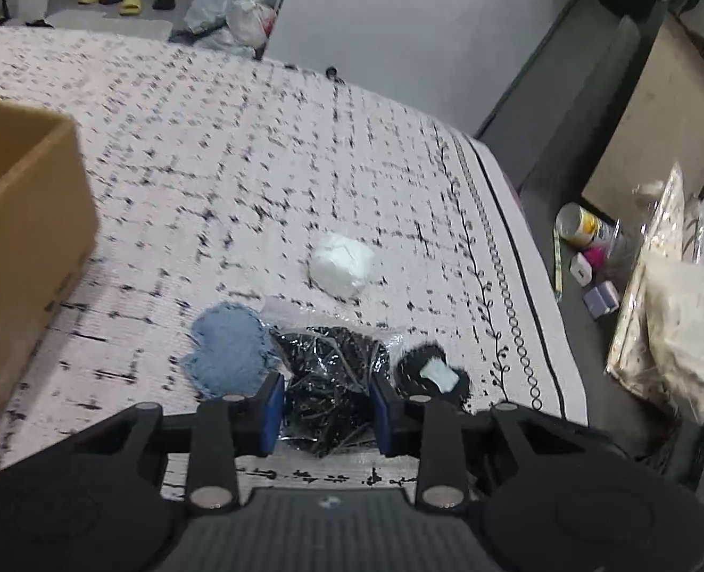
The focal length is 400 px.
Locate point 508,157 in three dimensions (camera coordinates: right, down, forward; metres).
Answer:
(0.562, -0.454, 1.285)

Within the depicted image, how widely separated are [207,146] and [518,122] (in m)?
1.276

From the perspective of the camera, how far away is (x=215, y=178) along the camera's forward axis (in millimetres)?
307

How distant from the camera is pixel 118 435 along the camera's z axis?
3.04 inches

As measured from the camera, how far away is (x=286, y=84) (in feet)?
1.426

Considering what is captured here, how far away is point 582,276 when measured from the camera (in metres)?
0.523

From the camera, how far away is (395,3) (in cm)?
110.1

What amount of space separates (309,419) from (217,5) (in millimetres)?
1623

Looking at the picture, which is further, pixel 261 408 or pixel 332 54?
pixel 332 54

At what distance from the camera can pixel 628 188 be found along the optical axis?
548 mm

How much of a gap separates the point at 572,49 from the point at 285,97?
1.157m

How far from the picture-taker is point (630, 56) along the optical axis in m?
0.443

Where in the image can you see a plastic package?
(674, 325)

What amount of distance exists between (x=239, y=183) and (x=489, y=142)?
136.2 cm

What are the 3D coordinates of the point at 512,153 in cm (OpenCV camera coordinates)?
(57.3, -46.5, 126.7)

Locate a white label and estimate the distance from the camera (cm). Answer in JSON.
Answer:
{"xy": [432, 371], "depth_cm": 26.4}

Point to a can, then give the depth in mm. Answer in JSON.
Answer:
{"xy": [581, 224], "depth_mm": 556}

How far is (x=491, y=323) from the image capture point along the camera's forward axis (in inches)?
13.37

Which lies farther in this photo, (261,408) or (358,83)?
(358,83)

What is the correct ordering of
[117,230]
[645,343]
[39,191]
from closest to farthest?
[39,191]
[117,230]
[645,343]
